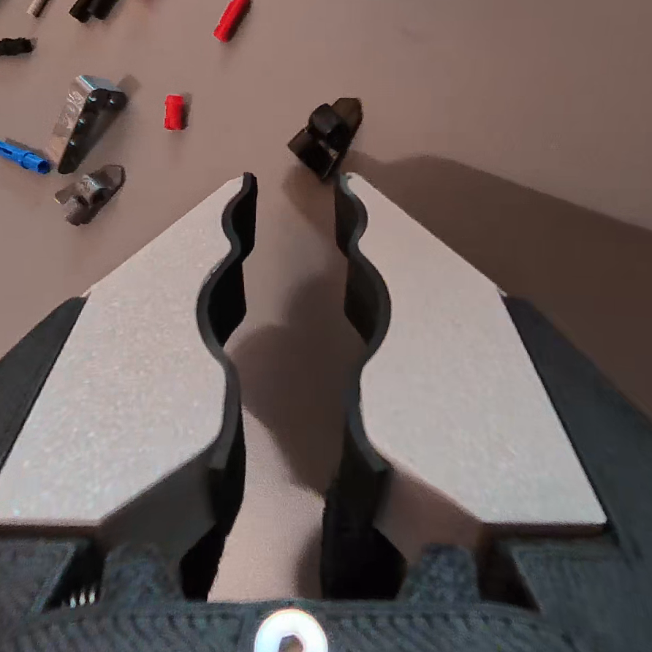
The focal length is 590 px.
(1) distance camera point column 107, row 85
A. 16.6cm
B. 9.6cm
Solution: A
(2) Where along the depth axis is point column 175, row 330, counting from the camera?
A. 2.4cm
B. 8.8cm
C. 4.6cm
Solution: B
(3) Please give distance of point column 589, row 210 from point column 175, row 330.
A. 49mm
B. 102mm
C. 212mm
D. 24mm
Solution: B
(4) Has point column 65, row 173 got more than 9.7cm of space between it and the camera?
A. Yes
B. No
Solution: A
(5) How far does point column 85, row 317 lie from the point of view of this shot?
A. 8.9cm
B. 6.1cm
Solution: A
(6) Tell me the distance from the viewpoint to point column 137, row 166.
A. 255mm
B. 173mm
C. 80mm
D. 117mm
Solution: B
